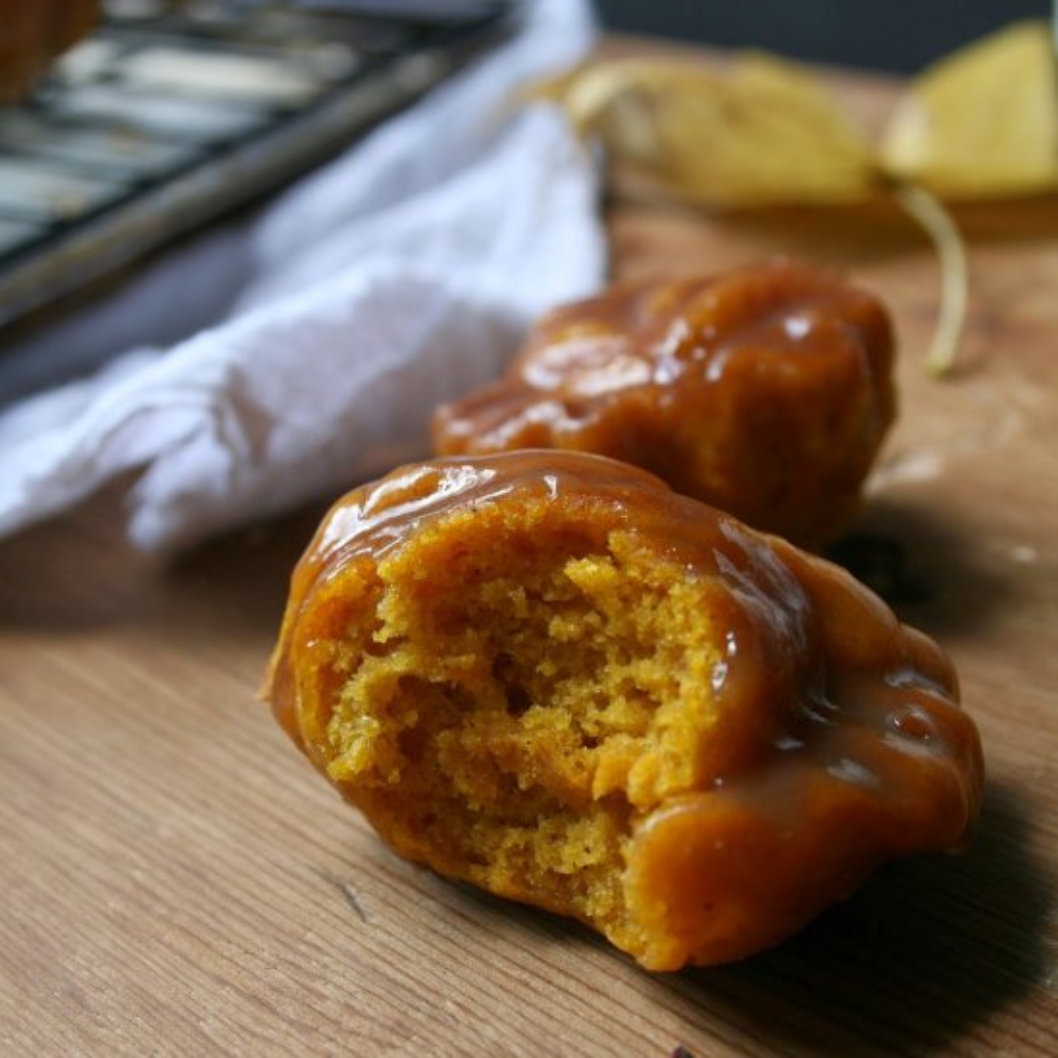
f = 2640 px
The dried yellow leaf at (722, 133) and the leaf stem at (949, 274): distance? The 3D distance between the dried yellow leaf at (722, 133) and the leaf stem at (949, 274) comes to 4.3 centimeters.
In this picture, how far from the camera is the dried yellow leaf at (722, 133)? The camera's distance to the dried yellow leaf at (722, 133) comes out to 40.3 centimeters.
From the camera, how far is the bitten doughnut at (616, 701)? In camera coordinates, the bitten doughnut at (616, 701) has a depth of 24.2 centimeters.
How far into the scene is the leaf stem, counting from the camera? Seen from the camera, the leaf stem lies at a depth of 38.7 centimeters.
